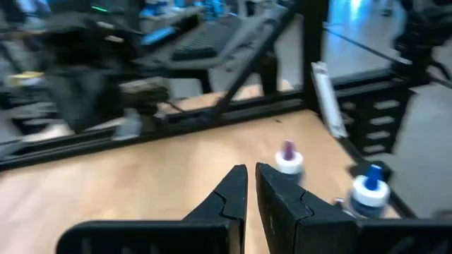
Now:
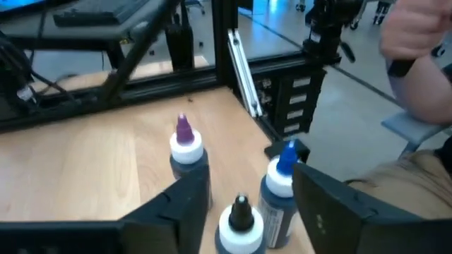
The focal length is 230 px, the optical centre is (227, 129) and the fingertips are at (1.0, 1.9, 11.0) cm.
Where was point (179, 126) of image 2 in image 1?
[283, 148]
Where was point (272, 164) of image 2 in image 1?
[357, 181]
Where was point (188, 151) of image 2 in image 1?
[292, 165]
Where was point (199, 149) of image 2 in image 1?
[301, 164]
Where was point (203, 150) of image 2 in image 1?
[303, 165]
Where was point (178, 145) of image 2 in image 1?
[283, 160]
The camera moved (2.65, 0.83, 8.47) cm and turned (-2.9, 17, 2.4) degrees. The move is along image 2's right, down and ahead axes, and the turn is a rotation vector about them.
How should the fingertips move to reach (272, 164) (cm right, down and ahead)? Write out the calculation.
Same point in image 1: (357, 181)
Lens distortion: small
Without the rotation = (357, 181) rotated by (2.9, -17, -2.4) degrees = (279, 160)
Disparity in x = 279 − 272 = 7 px, too small to triangulate
Depth ≈ 17.3 cm
Right of the camera = (x − centre x) × depth / focal length = (272 − 227) × 17.3 / 230 = 3.4 cm
Down from the camera = (y − centre y) × depth / focal length = (164 − 129) × 17.3 / 230 = 2.6 cm
From the fingertips = (right, down, depth) − fingertips = (3.4, 2.6, 17.3) − (1.0, 1.9, 11.0) = (2.4, 0.7, 6.3) cm
Is that point where the fingertips would close? no
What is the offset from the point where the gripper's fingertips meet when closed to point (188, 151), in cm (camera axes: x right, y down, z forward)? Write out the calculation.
Same point in image 1: (292, 165)
Lens distortion: small
Without the rotation = (292, 165) rotated by (2.9, -17, -2.4) degrees = (223, 151)
Disparity in x = 223 − 188 = 35 px
Pixels from centre = 223 − 227 = -4 px
Depth = (focal length × move right − pixels from centre × move ahead) / disparity = (230 × 2.65 − (-4) × 8.47) / 35 = (609.5 − (-33.88)) / 35 = 643.38 / 35 = 18.4 cm
Right of the camera = (x − centre x) × depth / focal length = (188 − 227) × 18.4 / 230 = -3.1 cm
Down from the camera = (y − centre y) × depth / focal length = (151 − 129) × 18.4 / 230 = 1.8 cm
From the fingertips = (right, down, depth) − fingertips = (-3.1, 1.8, 18.4) − (1.0, 1.9, 11.0) = (-4.1, -0.1, 7.4) cm
Is that point where the fingertips would close? no
